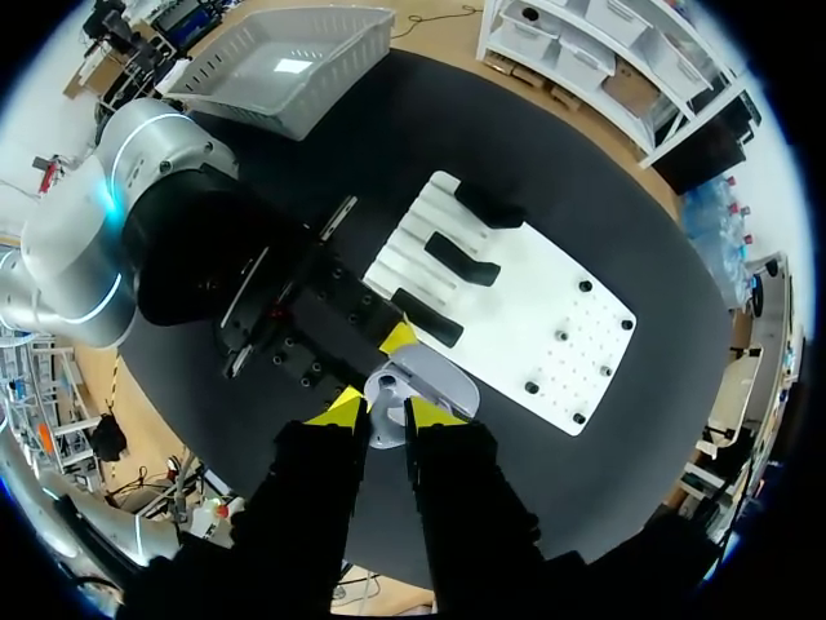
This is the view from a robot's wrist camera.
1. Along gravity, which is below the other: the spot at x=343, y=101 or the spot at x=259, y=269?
spot at x=343, y=101
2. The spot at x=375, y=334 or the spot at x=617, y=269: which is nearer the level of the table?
spot at x=617, y=269
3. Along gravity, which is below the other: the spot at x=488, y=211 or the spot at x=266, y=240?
spot at x=488, y=211
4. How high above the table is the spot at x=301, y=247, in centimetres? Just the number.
13.1
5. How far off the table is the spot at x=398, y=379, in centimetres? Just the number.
13.4
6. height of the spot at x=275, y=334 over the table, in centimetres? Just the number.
12.2
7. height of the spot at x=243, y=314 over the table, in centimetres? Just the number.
13.4
